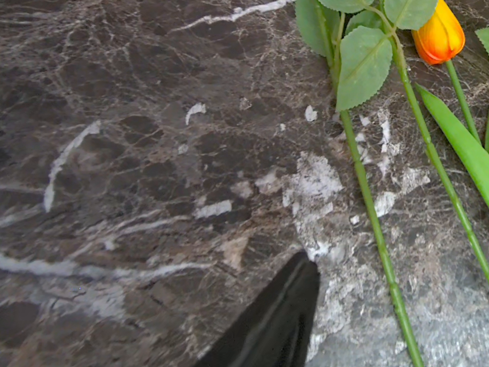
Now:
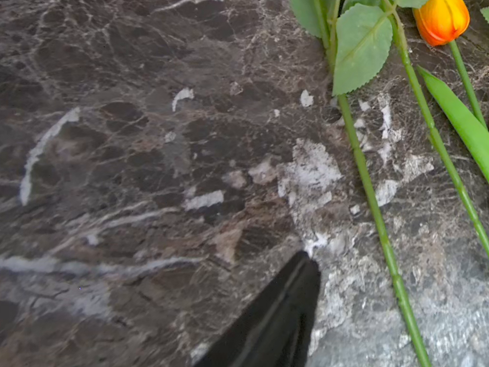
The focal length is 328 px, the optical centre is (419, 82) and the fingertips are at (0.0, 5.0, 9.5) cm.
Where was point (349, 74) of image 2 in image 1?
[352, 91]
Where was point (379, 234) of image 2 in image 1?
[377, 244]
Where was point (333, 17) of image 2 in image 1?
[337, 38]
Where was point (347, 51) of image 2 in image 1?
[350, 70]
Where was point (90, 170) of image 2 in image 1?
[109, 180]
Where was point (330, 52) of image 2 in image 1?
[334, 71]
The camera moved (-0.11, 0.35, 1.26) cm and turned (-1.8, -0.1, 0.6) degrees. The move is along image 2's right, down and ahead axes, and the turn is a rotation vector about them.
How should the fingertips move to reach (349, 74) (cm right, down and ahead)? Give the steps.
Match in image 1: (352, 91)
Lens distortion: small
With the camera's turn undone = (352, 91) rotated by (1.8, 0.1, -0.6) degrees = (353, 81)
Shift in y = 81 - 74 = 7 px, too small to triangulate
Depth ≈ 17.6 cm
Right of the camera = (x - centre x) · depth / focal length = (349 - 419) · 17.6 / 328 = -3.8 cm
Down from the camera = (y - centre y) · depth / focal length = (74 - 82) · 17.6 / 328 = -0.4 cm
Offset = (right, down, depth) - fingertips = (-3.8, -0.4, 17.6) - (0.0, 5.0, 9.5) = (-3.8, -5.4, 8.1) cm
Between the fingers? no
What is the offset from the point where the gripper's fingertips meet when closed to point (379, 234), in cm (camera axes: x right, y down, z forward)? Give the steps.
Match in image 1: (377, 244)
Lens distortion: small
With the camera's turn undone = (377, 244) rotated by (1.8, 0.1, -0.6) degrees = (380, 232)
Shift in y = 232 - 234 = -2 px, too small to triangulate
Depth ≈ 18.6 cm
Right of the camera ≈ -2.3 cm
Down from the camera ≈ 8.1 cm
Offset = (right, down, depth) - fingertips = (-2.3, 8.1, 18.6) - (0.0, 5.0, 9.5) = (-2.3, 3.1, 9.1) cm
Between the fingers? no
